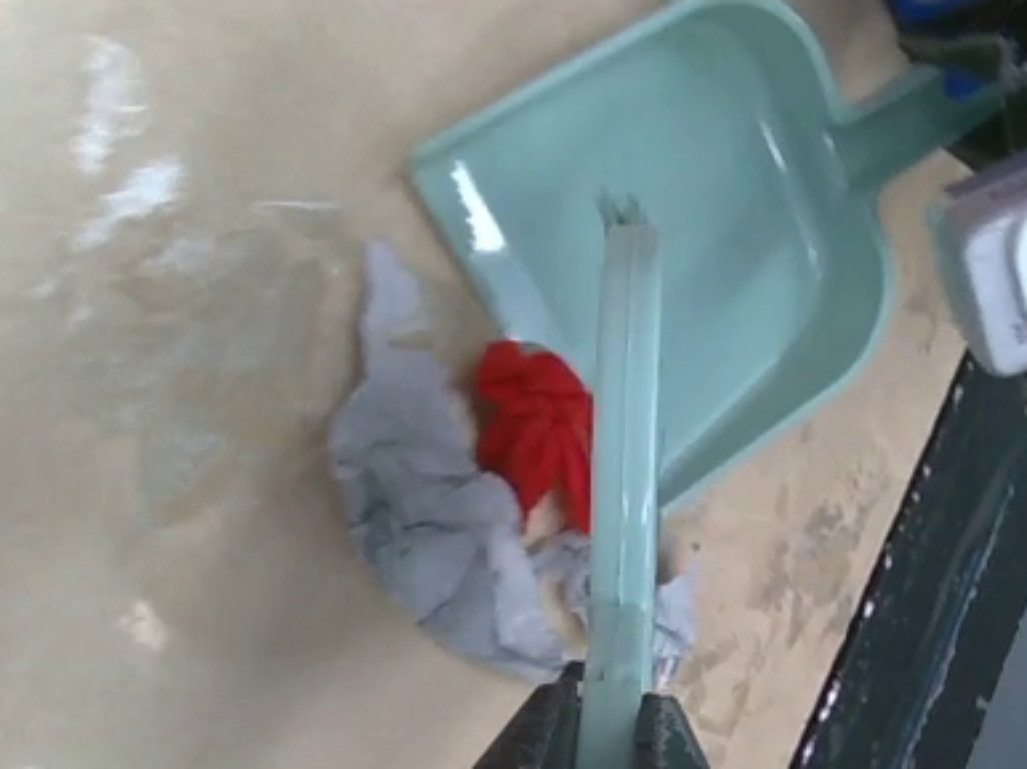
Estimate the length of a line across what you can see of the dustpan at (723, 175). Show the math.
Actual size ≈ 13.6 cm
Opposite edges: (621, 32), (859, 366)
Apparent size = √((859 − 621)² + (366 − 32)²) = 410 px
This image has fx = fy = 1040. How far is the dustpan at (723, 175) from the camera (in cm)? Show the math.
Depth = focal length × actual size / apparent size = 1040 × 13.6 / 410 = 34.5 cm
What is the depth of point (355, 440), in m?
0.294
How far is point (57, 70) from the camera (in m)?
0.238
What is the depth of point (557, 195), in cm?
32.6
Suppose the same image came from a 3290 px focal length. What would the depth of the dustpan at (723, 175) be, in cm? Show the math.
Depth = focal length × actual size / apparent size = 3290 × 13.6 / 410 = 109.1 cm
